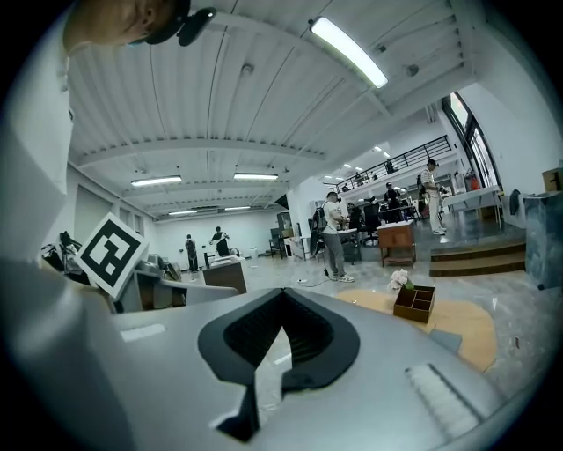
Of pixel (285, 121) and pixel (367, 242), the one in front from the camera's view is pixel (285, 121).
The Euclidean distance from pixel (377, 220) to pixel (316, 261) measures 1.95 metres.
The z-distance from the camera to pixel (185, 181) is 3.05 metres.
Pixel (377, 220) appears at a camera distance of 2.80 metres.
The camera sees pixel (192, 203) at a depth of 4.55 metres.
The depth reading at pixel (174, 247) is 4.60 metres.
